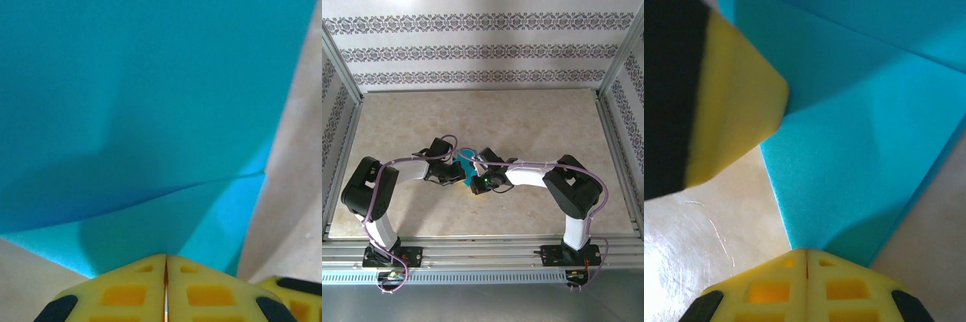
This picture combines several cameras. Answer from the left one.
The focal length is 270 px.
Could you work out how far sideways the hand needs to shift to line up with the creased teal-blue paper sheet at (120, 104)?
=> left: 0.012 metres
